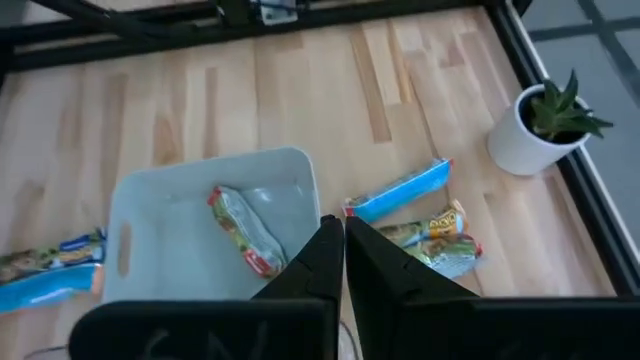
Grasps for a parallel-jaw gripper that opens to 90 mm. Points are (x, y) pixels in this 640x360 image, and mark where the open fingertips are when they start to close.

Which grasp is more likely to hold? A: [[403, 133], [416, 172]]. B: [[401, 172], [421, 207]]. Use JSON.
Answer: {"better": "B", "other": "finger_hits_object"}

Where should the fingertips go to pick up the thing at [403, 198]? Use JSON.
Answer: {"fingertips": [[389, 177], [409, 214]]}

